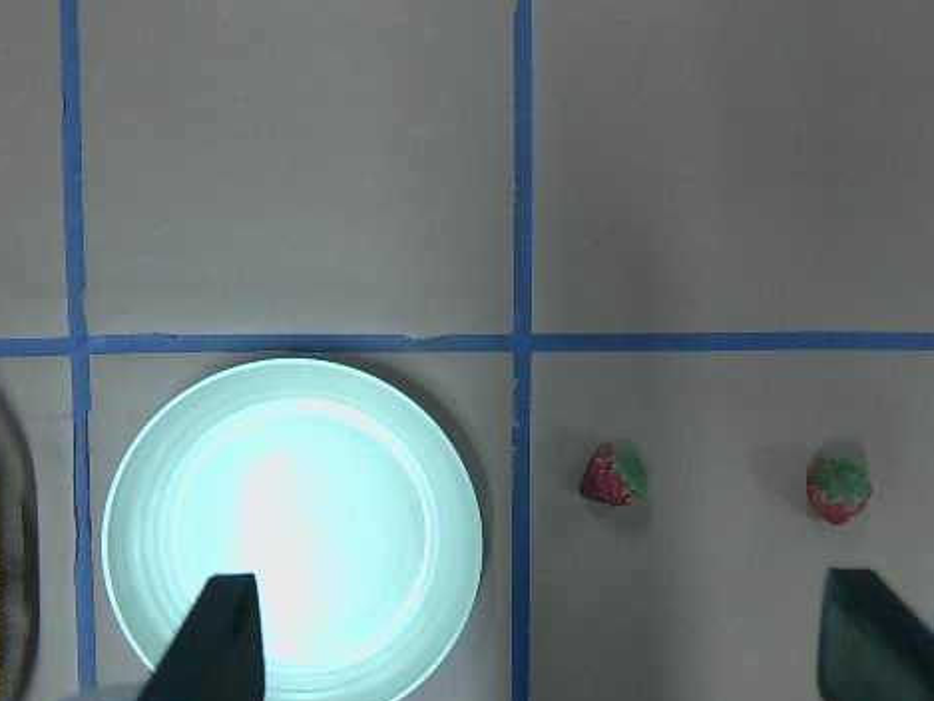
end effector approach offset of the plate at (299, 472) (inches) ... 12.9
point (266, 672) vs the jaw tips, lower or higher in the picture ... lower
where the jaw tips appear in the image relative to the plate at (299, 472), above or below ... below
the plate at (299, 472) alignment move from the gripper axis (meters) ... left: 0.111, then down: 0.084
